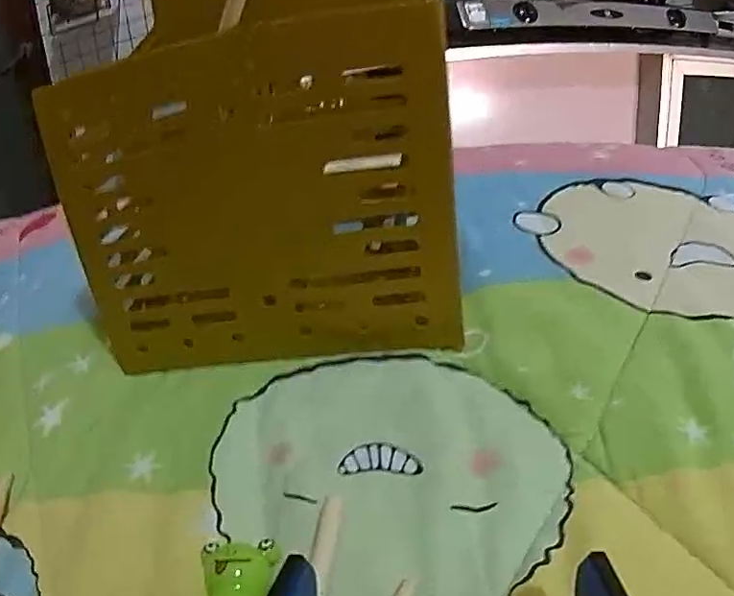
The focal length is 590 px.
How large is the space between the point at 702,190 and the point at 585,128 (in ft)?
3.452

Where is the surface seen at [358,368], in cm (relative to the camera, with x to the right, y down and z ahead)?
(-0.3, 2.6, 22.3)

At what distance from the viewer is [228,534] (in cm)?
16.3

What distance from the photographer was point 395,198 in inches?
8.09

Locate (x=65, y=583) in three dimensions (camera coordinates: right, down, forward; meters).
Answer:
(-0.099, 0.083, 0.153)

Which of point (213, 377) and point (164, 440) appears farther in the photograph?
point (213, 377)

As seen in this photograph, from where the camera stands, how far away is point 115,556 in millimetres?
161

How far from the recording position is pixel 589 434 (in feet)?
0.576

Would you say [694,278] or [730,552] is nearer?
[730,552]

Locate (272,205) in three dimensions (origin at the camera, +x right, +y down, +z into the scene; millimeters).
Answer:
(-34, -34, 210)

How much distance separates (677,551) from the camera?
0.132 meters

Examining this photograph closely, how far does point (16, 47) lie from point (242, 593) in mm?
1690

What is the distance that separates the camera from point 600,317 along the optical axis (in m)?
0.228

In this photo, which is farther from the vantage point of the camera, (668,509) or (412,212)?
(412,212)

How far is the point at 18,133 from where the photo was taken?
142.0cm

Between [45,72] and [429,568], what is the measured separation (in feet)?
5.491

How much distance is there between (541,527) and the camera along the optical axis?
149 mm

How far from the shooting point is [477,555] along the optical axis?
145 mm

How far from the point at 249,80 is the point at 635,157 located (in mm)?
287

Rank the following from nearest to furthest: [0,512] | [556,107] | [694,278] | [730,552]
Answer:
1. [730,552]
2. [0,512]
3. [694,278]
4. [556,107]

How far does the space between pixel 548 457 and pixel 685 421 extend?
4.9cm

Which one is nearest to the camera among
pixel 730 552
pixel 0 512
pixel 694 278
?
pixel 730 552

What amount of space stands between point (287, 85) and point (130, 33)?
1491 mm
